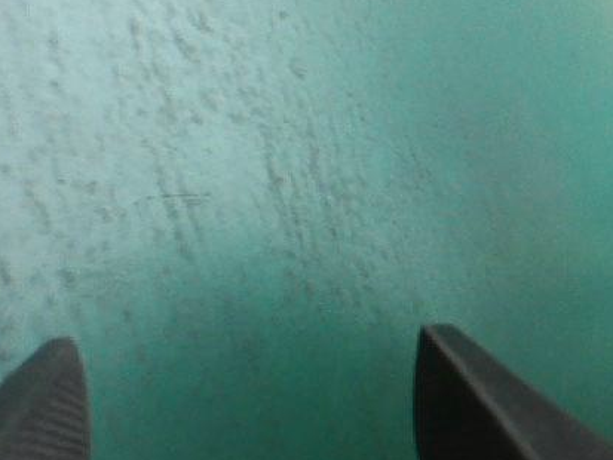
<question>What would it take, sideways and vertically, for the arm to point at the teal-green cover @ (220, 97)?</question>
<answer>0.8 centimetres left, 0.9 centimetres up.</answer>
<question>How far must the jaws travel forward to reach the level of the teal-green cover @ (220, 97)?
a: 59.1 centimetres
b: 16.6 centimetres
c: 31.3 centimetres</question>
<answer>b: 16.6 centimetres</answer>
